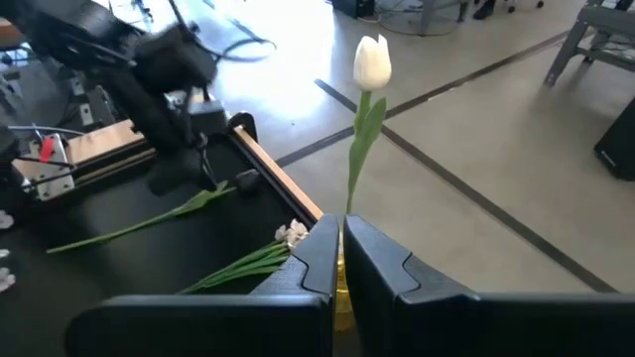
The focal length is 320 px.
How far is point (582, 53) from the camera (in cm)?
228.1
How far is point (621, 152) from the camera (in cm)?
171.4
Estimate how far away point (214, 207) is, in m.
0.549
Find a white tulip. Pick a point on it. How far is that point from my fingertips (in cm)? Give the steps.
Where the fingertips would meet: pixel (346, 230), depth ≈ 10.9 cm
White tulip: pixel (372, 61), depth ≈ 27.3 cm
Ahead = object depth - fingertip depth = 27.3 - 10.9 = 16.4 cm
Right of the fingertips ≈ 3.8 cm
Down from the fingertips ≈ -11.5 cm
Distance = √(ahead² + right² + down²) = √(16.4² + 3.8² + (-11.5)²) = 20.4 cm
